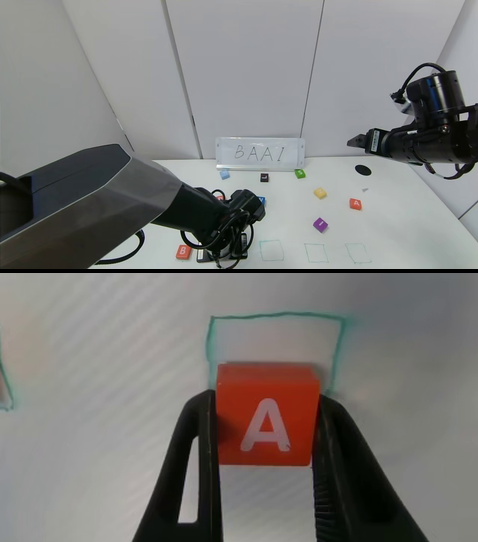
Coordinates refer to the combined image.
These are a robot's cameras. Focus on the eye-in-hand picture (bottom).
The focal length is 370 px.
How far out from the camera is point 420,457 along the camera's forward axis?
13.7 centimetres

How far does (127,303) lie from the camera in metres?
0.114

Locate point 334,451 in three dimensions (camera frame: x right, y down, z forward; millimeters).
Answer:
(25, 12, 97)

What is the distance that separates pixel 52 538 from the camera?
0.518ft

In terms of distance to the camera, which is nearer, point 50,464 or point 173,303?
point 173,303

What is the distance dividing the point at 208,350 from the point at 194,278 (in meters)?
0.023

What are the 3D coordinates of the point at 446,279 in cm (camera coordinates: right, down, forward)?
(6.0, -3.7, 11.0)

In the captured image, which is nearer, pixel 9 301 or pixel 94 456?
pixel 9 301

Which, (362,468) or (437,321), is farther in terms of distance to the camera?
(437,321)

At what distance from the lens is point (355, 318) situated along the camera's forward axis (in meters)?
0.116

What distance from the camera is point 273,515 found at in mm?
151

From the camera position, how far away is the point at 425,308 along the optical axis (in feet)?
0.375

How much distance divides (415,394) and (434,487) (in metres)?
0.042

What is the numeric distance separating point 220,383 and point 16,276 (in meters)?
0.070

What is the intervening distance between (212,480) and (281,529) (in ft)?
0.250

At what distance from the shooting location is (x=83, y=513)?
0.498 ft

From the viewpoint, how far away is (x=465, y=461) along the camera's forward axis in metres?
0.138

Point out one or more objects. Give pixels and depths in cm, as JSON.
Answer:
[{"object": "block", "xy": [265, 413], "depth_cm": 11.2}]
